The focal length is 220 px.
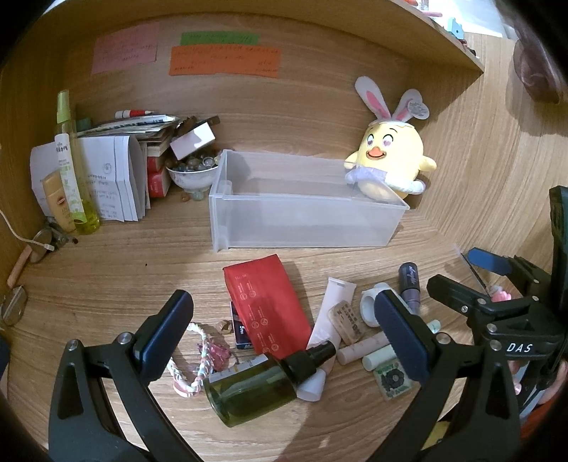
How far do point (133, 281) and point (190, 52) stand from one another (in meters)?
0.39

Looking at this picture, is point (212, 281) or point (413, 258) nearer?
point (212, 281)

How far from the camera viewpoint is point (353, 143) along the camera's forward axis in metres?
0.47

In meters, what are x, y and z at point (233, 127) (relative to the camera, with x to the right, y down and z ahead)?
(-0.099, -0.202, 0.390)

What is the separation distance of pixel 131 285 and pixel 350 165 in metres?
0.40

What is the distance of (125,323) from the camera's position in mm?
156

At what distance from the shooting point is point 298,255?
0.907 feet

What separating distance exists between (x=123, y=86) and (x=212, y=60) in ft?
0.60

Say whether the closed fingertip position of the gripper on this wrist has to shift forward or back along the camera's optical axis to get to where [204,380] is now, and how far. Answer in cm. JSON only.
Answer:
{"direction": "back", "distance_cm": 2.0}

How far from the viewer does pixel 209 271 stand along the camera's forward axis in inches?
9.18

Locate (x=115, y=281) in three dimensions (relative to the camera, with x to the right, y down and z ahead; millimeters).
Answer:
(-194, 60, 191)

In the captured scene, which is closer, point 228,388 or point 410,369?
point 410,369

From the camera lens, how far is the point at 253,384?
10.6 centimetres

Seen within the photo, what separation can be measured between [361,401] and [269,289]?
13.3 cm

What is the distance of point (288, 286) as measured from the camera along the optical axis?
19.8 cm

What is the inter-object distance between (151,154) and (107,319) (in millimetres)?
242

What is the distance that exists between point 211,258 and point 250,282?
8.4 cm

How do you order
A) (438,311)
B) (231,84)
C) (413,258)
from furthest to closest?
(231,84) → (413,258) → (438,311)

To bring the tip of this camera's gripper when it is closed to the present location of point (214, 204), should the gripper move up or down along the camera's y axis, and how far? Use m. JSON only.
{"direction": "up", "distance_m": 0.061}

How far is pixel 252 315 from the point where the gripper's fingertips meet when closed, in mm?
62

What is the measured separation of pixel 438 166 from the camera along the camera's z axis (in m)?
0.37

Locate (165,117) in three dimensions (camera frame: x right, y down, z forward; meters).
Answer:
(-0.173, -0.165, 0.256)

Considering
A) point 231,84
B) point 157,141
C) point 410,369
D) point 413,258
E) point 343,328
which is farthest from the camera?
point 231,84

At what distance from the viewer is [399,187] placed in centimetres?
34.9

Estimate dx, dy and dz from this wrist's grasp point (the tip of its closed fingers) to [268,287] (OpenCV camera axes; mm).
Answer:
(-14, 17, 62)

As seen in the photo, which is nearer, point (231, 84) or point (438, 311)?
point (438, 311)

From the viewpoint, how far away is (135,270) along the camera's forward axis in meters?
0.21
